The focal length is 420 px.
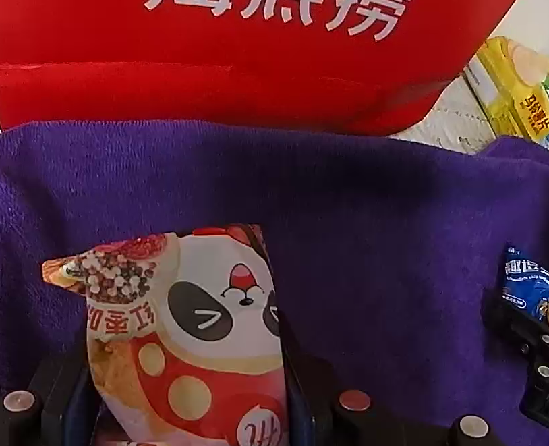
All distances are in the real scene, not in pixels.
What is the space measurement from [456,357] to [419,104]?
0.419 ft

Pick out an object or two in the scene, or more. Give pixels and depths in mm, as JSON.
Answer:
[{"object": "cookie packet", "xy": [530, 288], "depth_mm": 199}, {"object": "pink panda snack bag", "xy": [193, 355], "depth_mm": 82}, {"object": "purple towel", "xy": [361, 220], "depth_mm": 189}]

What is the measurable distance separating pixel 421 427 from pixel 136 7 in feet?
0.473

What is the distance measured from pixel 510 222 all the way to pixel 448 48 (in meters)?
0.115

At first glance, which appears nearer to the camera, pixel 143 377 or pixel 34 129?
pixel 143 377

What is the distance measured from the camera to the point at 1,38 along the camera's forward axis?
0.371 ft

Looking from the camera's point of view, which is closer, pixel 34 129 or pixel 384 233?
pixel 34 129

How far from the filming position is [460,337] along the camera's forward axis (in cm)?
18.6

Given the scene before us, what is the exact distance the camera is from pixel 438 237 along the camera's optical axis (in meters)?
0.206

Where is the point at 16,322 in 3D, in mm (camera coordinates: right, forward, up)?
(-79, 108, -32)

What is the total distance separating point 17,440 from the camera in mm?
56

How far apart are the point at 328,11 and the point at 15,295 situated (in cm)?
14.6

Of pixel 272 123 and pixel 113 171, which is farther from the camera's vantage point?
pixel 272 123

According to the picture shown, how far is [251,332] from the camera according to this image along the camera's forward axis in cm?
8.8

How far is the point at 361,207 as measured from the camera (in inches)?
7.40

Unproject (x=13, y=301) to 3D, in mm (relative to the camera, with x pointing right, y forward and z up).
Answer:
(-80, 109, -26)

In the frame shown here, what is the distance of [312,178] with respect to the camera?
174 millimetres

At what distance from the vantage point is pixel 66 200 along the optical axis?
135mm
